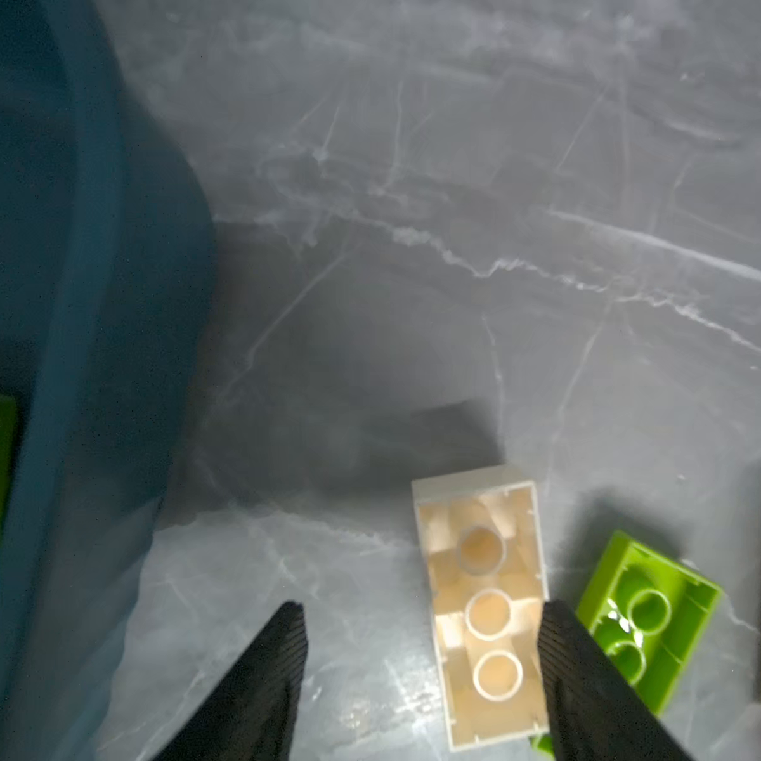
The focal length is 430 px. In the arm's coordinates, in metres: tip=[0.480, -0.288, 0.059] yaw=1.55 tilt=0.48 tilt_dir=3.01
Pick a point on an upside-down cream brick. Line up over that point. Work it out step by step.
Upside-down cream brick: pixel (483, 611)
Spot straight below the gripper: (417, 562)
Offset right in the picture ≈ 0.016 m
Offset up in the picture ≈ -0.005 m
Picture right, in the arm's axes = (cos(yaw), sin(yaw)) = (cos(1.55), sin(1.55)) = (0.021, 1.000)
Picture up, in the arm's axes = (-sin(yaw), cos(yaw)) = (-1.000, 0.021)
Move = offset right · picture right + offset up · picture up = 0.016 · (0.021, 1.000) + (-0.005) · (-1.000, 0.021) = (0.005, 0.016) m
Goal = tip + move = (0.480, -0.288) + (0.005, 0.016) = (0.485, -0.272) m
Distance to move = √(0.005² + 0.016²) = 0.017 m
Lined up already (within 0.02 m)? 0.017 < 0.02, so yes
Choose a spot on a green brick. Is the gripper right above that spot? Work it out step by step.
Green brick: pixel (645, 611)
Spot straight below the gripper: (417, 562)
Offset right in the picture ≈ 0.068 m
Offset up in the picture ≈ -0.013 m
Picture right, in the arm's axes = (cos(yaw), sin(yaw)) = (cos(1.55), sin(1.55)) = (0.021, 1.000)
Picture up, in the arm's axes = (-sin(yaw), cos(yaw)) = (-1.000, 0.021)
Move = offset right · picture right + offset up · picture up = 0.068 · (0.021, 1.000) + (-0.013) · (-1.000, 0.021) = (0.014, 0.068) m
Goal = tip + move = (0.480, -0.288) + (0.014, 0.068) = (0.494, -0.220) m
Distance to move = √(0.014² + 0.068²) = 0.069 m
Lined up (within 0.02 m)? 0.069 ≥ 0.02, so no
